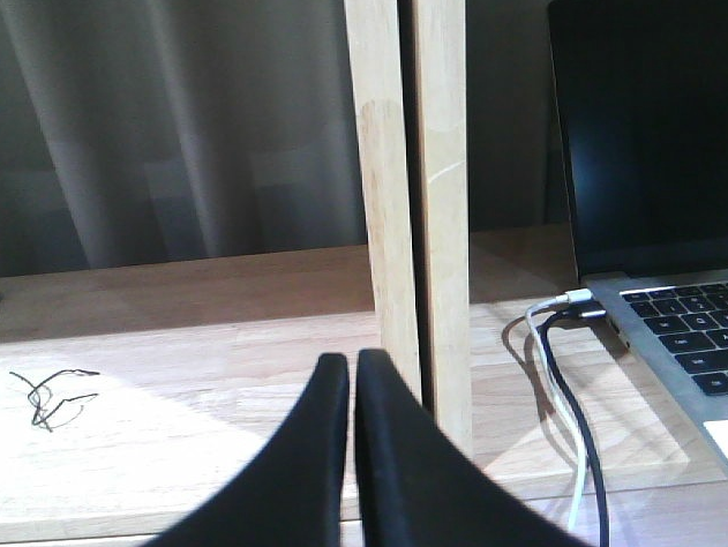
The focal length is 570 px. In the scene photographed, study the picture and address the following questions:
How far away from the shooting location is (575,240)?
448mm

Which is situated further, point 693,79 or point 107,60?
point 107,60

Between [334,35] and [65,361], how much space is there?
14.97 inches

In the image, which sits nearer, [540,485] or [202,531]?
[202,531]

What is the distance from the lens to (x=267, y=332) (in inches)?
17.56

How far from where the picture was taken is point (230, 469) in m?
0.327

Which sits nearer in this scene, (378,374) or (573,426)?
(378,374)

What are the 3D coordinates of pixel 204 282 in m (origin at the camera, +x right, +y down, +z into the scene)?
(-0.149, 0.008, 0.536)

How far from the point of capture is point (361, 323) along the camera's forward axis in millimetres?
445

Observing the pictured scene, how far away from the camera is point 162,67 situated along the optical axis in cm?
56.2

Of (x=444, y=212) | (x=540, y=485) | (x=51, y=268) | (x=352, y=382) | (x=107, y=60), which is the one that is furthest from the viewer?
(x=51, y=268)

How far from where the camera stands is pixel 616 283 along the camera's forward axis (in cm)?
43.2

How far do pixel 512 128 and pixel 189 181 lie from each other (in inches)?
13.64

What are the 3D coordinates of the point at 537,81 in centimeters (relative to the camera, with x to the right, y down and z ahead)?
(16.9, -18.8, 56.0)

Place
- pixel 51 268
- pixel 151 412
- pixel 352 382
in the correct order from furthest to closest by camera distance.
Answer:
pixel 51 268
pixel 151 412
pixel 352 382

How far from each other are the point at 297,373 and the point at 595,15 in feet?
1.153

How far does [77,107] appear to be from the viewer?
0.572 metres

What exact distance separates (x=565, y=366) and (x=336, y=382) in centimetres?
31.1

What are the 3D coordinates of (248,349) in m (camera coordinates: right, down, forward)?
(-0.086, 0.056, 0.428)

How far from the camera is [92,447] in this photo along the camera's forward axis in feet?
1.157

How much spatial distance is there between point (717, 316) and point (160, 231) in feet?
1.744

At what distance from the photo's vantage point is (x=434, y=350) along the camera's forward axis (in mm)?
268

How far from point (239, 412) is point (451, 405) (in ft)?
0.488
